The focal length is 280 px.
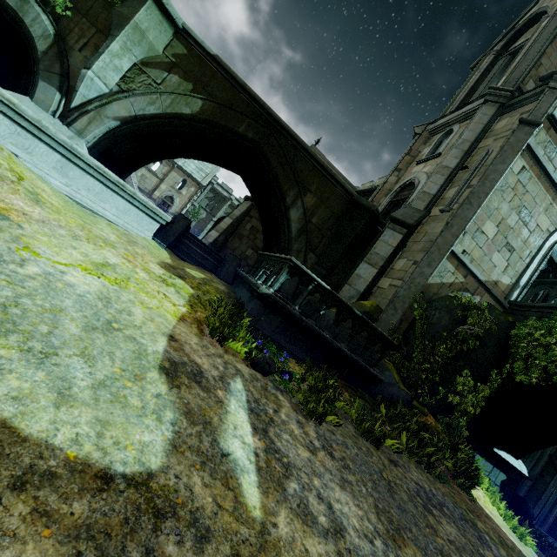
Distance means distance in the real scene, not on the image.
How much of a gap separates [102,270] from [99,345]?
1.79 m

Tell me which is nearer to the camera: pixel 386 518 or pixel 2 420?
pixel 2 420

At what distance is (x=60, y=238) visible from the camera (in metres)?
3.79

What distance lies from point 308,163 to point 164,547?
34.3 feet

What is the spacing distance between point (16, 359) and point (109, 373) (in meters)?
0.61

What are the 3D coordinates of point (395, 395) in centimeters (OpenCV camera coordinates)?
(305, 305, 725)

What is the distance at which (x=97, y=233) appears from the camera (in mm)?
5148

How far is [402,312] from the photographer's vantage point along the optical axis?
28.9ft

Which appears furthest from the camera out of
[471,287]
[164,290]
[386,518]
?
[471,287]

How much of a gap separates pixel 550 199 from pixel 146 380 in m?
13.9

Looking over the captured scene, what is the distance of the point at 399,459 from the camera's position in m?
5.04

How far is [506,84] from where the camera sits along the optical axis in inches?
478

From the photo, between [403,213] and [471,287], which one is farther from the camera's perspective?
[403,213]

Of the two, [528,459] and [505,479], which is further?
[528,459]

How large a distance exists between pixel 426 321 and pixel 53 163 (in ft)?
33.8

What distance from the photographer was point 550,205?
1013 cm

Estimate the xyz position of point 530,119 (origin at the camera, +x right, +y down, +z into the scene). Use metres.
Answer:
(8.38, -5.28, 9.26)

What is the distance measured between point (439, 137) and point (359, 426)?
49.5 ft

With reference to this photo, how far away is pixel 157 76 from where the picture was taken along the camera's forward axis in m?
8.55

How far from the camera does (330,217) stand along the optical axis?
10586 millimetres

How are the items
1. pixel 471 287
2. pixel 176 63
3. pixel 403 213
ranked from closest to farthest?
1. pixel 176 63
2. pixel 471 287
3. pixel 403 213

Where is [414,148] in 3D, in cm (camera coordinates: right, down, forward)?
(745, -712, 1524)

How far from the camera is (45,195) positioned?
4.79 m
